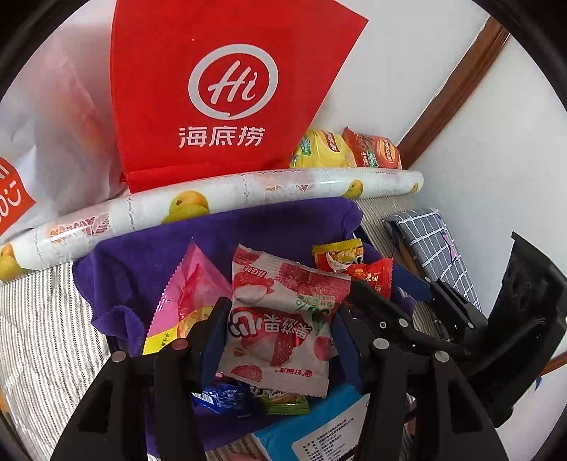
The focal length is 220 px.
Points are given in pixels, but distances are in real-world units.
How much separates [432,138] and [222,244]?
2.147 ft

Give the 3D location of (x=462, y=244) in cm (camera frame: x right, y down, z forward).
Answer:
(54.4, -0.9, 47.8)

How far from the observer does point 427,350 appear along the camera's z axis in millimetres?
100

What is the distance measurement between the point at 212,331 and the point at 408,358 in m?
0.080

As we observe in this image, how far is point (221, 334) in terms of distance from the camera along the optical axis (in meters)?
0.091

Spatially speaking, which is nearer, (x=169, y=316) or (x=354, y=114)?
(x=169, y=316)

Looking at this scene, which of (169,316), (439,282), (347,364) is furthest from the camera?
(439,282)

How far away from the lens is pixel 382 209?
40.7cm

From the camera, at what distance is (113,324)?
0.137m

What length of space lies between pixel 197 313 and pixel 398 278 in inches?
6.77

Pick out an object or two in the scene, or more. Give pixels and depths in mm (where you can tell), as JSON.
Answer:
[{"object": "blue box", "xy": [319, 433]}, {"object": "pink packet", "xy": [193, 287], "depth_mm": 150}, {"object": "purple cloth", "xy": [227, 234], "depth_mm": 238}]

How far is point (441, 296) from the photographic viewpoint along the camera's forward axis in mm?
149

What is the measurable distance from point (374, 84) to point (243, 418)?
562 millimetres

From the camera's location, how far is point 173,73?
0.393ft

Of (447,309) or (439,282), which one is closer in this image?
(447,309)

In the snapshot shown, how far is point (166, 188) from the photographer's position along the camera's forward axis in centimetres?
19.0

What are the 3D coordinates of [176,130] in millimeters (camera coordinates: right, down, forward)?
(-102, -116, 176)

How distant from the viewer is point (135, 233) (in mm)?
180
